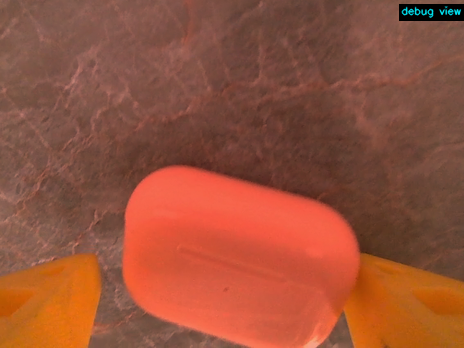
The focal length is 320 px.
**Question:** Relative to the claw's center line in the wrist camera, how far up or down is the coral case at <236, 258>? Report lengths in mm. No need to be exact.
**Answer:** 16 mm up

